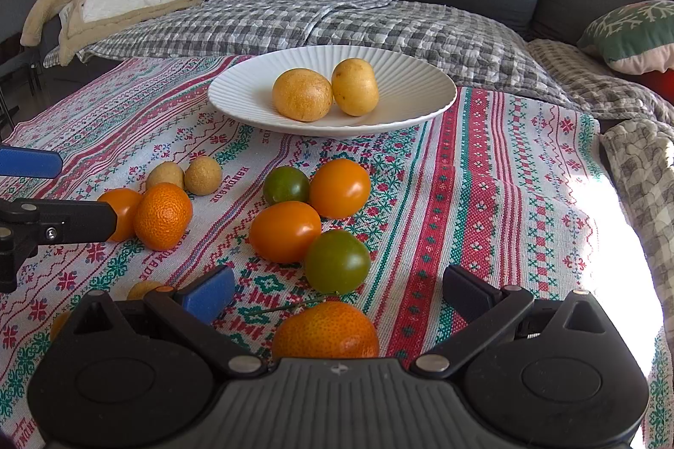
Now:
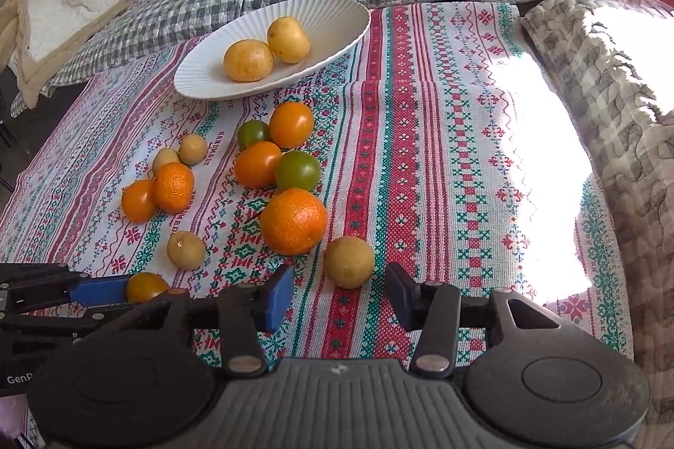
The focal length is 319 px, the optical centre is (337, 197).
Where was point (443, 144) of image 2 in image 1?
[522, 268]
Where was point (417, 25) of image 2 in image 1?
[496, 116]
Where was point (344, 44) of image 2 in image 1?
[420, 112]
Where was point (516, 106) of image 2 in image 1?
[599, 236]
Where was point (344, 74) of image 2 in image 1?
[409, 147]
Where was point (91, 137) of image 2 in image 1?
[100, 117]
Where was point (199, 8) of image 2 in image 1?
[261, 26]
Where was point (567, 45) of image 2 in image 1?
[645, 175]
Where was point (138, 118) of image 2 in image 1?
[155, 116]
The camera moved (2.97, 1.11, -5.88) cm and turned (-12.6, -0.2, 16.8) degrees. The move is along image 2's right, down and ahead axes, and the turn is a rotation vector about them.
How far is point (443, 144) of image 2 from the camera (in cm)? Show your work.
In image 1: (522, 268)
Lens distortion: too large to triangulate
Depth ~ 20.9 cm
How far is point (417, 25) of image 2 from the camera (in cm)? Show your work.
In image 1: (496, 116)
Lens distortion: too large to triangulate
Depth ~ 30.7 cm
